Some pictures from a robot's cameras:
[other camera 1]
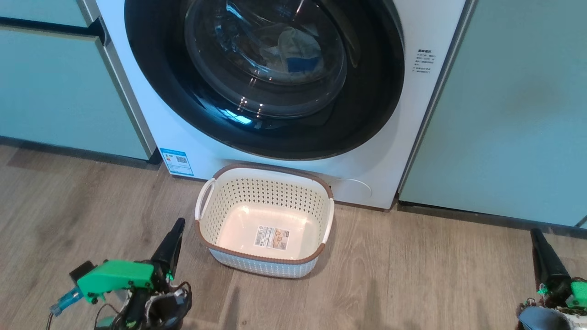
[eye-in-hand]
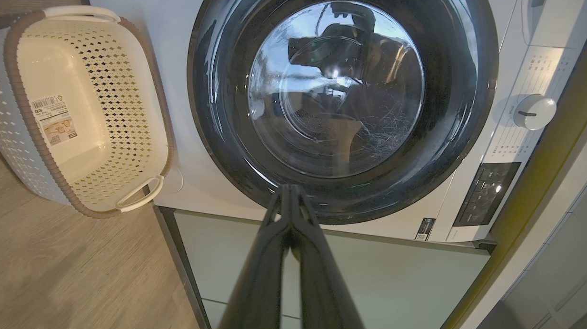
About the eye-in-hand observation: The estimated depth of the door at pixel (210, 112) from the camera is 17 in.
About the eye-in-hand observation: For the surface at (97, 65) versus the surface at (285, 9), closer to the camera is the surface at (285, 9).
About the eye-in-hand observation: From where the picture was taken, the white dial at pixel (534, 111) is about 13 in away.
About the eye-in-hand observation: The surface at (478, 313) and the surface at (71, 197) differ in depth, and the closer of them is the surface at (71, 197).
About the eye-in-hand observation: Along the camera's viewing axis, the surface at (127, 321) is 23 in out.
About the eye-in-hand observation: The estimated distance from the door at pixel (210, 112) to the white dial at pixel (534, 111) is 21 in.
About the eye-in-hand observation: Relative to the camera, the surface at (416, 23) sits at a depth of 13 in.
